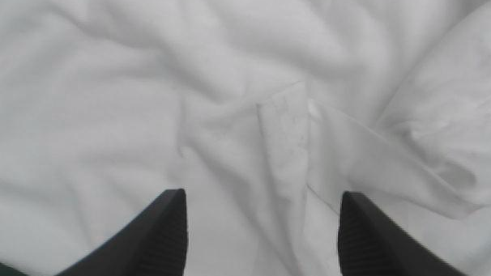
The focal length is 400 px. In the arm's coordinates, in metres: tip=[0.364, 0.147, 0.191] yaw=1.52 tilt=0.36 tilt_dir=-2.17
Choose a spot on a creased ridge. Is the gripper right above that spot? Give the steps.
Creased ridge: pixel (283, 125)
Spot straight below the gripper: (316, 145)
Error right in the picture ≈ -0.018 m
Error up in the picture ≈ 0.010 m
Picture right, in the arm's axes = (cos(yaw), sin(yaw)) = (cos(1.52), sin(1.52)) = (0.051, 0.999)
Picture up, in the arm's axes = (-sin(yaw), cos(yaw)) = (-0.999, 0.051)
Move = error right × picture right + error up × picture up = -0.018 × (0.051, 0.999) + 0.010 × (-0.999, 0.051) = (-0.011, -0.017) m
Goal = tip + move = (0.364, 0.147) + (-0.011, -0.017) = (0.353, 0.130) m
Distance to move = √((-0.011)² + (-0.017)²) = 0.02025 m
Lined up (within 0.02 m)? 0.02025 ≥ 0.02, so no
